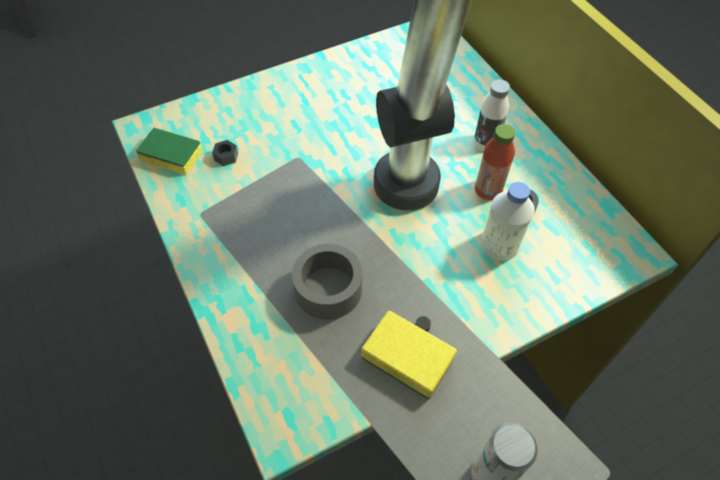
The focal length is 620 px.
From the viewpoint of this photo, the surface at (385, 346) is 860 millimeters away.
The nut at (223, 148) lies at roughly 1091 millimeters from the camera.
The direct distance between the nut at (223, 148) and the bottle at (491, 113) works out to 462 millimeters.
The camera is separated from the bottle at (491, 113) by 1030 millimeters.
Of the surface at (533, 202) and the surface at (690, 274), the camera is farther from the surface at (690, 274).
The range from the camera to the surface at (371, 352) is 854 millimeters.
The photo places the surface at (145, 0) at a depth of 2447 millimeters.
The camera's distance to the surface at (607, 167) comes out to 1060 millimeters.
